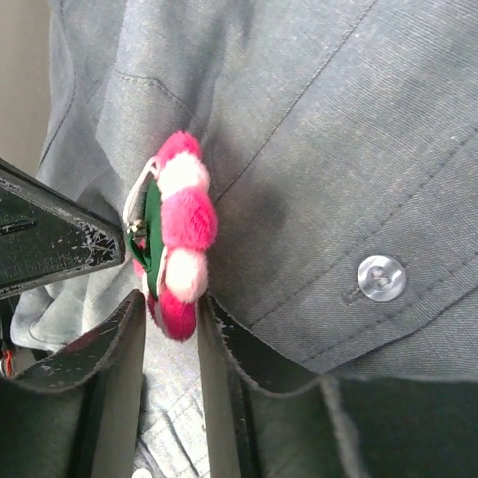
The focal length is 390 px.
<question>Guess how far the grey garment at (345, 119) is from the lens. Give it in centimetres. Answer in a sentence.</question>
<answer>The distance between the lens and the grey garment at (345, 119) is 10.1 centimetres.</answer>
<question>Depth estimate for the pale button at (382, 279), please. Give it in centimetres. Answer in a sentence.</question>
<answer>The distance from the camera to the pale button at (382, 279) is 9.6 centimetres.</answer>
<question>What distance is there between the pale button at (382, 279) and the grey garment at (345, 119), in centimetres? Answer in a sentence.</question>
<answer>The grey garment at (345, 119) lies at a distance from the pale button at (382, 279) of about 4.2 centimetres.</answer>
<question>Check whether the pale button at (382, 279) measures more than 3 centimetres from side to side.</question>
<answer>nope</answer>
